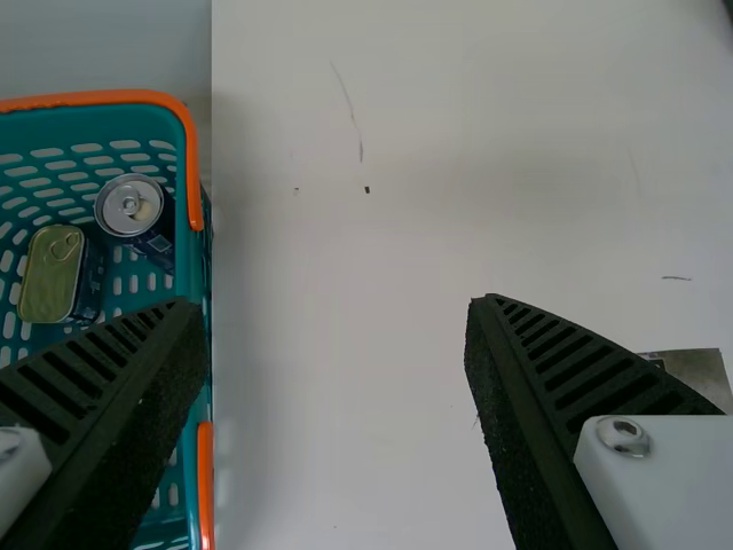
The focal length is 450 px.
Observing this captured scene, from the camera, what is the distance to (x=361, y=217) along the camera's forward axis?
36.3 cm

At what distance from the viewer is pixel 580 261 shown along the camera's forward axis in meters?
0.35

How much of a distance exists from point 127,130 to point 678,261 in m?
0.46

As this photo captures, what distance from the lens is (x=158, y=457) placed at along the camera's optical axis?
0.09 metres

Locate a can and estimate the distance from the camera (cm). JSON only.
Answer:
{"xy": [131, 207], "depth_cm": 34.9}

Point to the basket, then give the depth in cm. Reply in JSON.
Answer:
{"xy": [70, 104], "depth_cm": 34.2}

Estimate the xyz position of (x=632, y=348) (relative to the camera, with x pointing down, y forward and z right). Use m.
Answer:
(0.062, 0.339, 0.203)

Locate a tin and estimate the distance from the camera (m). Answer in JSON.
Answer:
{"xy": [49, 273], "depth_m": 0.441}

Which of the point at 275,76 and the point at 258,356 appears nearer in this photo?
the point at 258,356

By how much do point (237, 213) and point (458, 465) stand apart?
10.03 inches

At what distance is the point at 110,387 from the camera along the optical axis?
83 millimetres

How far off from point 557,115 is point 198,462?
38.6 centimetres

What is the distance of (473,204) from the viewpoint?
0.37 metres

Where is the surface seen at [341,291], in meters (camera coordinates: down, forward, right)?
(0.018, 0.346, -0.019)

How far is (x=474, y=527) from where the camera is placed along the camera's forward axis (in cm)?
30.3

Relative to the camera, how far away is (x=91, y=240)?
0.48 meters

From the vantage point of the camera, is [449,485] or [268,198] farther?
[268,198]

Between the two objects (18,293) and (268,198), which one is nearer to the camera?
(268,198)

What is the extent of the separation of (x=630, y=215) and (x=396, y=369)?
9.09 inches

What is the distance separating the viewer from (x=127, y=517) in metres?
0.08
